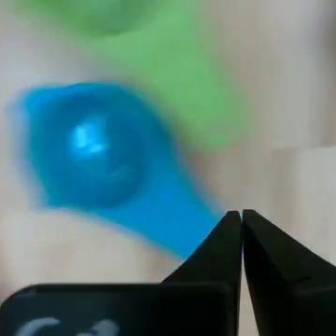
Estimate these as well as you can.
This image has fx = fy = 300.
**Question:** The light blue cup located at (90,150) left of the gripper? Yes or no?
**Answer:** yes

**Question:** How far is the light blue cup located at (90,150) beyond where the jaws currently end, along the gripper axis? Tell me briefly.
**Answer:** About 7.1 cm.

